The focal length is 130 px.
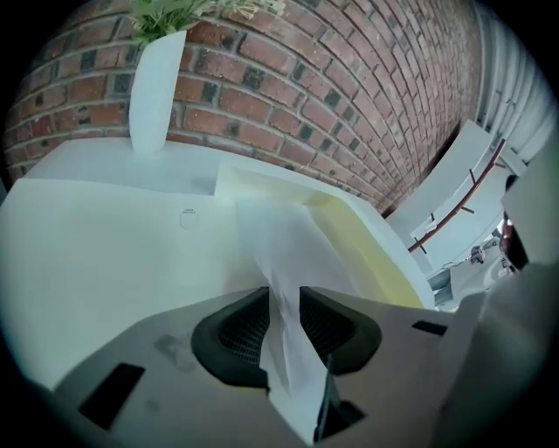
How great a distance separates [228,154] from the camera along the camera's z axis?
0.881 ft

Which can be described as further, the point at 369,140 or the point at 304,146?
the point at 369,140

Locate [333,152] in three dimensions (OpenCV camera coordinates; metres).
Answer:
(0.171, -0.231, 0.388)

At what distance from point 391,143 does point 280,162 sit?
512mm

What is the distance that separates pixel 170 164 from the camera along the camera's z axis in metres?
0.165

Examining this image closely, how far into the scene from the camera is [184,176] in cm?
16.1

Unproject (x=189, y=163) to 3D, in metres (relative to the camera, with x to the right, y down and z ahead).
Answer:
(-0.155, -0.102, 0.188)

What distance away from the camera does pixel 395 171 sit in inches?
23.34

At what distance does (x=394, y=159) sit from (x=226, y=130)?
0.753 metres

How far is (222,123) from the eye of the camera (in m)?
0.228

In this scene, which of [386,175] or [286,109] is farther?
[386,175]

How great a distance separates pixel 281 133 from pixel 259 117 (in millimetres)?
68

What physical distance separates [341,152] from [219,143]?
1.231ft

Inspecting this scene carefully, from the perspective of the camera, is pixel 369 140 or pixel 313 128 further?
pixel 369 140

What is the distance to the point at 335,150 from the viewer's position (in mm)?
385

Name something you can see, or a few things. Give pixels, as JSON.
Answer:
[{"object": "paper", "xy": [278, 255]}]

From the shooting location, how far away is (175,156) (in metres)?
0.182

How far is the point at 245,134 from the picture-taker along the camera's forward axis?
0.265m
